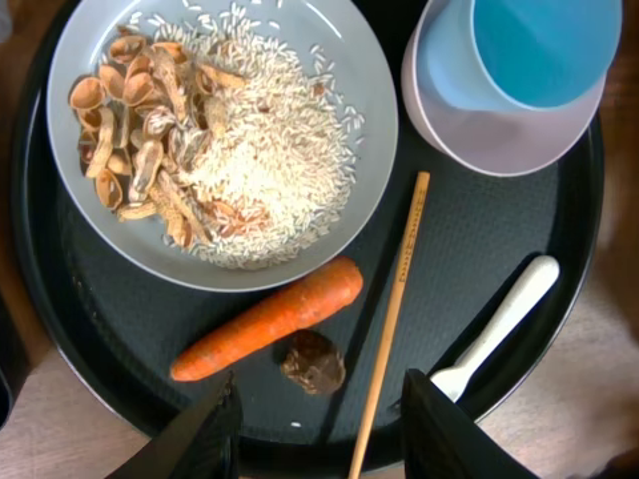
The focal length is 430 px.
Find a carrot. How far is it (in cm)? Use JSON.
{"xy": [272, 319], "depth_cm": 25.7}
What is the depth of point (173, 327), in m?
0.268
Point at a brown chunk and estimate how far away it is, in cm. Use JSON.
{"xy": [313, 362], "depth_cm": 27.2}
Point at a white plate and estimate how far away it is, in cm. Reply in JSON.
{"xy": [370, 165], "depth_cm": 26.8}
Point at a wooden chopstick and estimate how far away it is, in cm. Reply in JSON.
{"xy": [393, 319], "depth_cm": 28.4}
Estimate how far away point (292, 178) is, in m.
0.254
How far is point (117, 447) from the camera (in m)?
0.277
